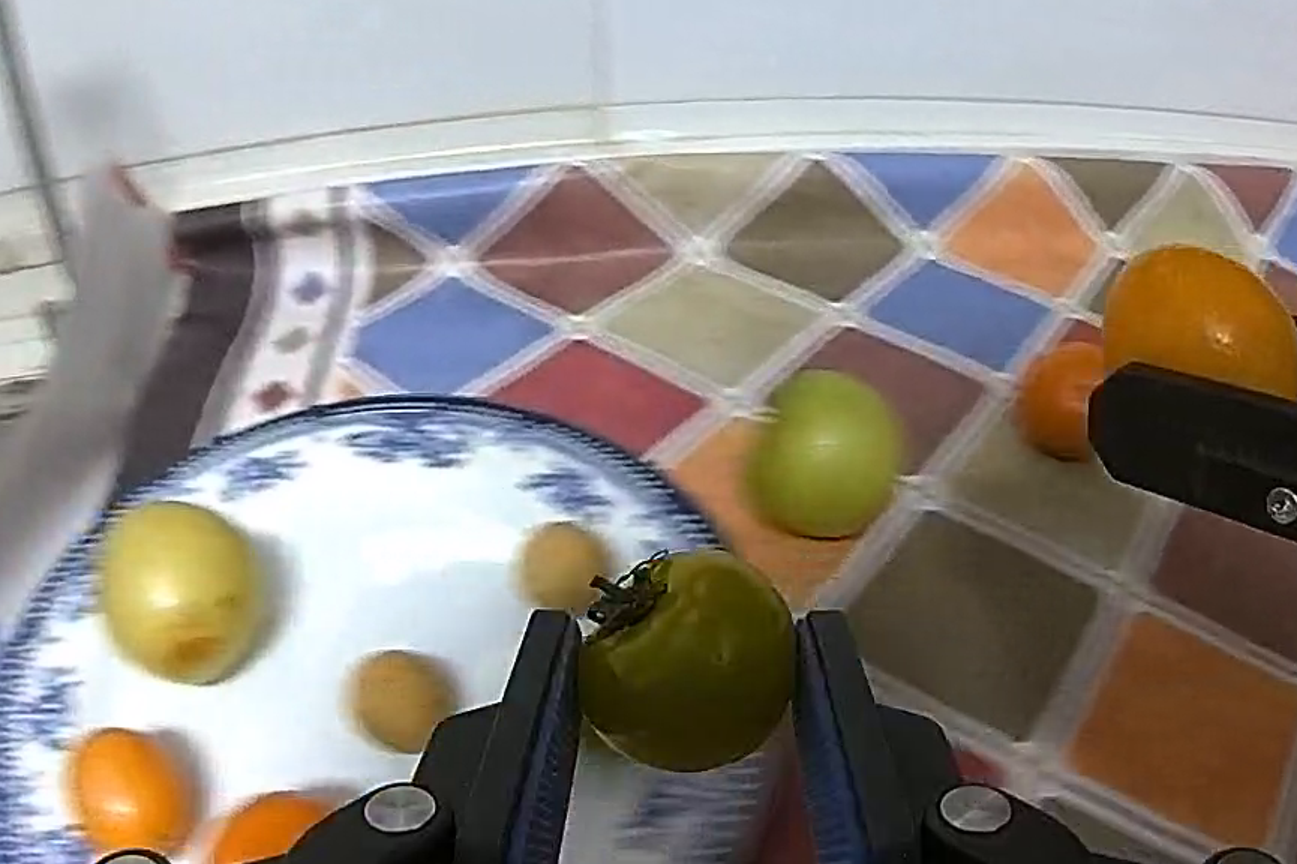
If the pale yellow fruit at x=188, y=591 stays put and the light green round fruit at x=825, y=453 is nudged sideways toward it, is the light green round fruit at x=825, y=453 nudged left or right?

left

Which side edge of the frame is the blue-patterned white plate at x=383, y=434 farthest from: right or left?

right

For a time-of-flight sensor at the lens, would the light green round fruit at x=825, y=453 or the dark green tomato at x=687, y=660 return its echo earlier? Answer the light green round fruit at x=825, y=453 or the dark green tomato at x=687, y=660.

the dark green tomato

Scanning the image right to left, which of the light green round fruit at x=825, y=453 or the pale yellow fruit at x=188, y=591 would the arm reach last?

the pale yellow fruit

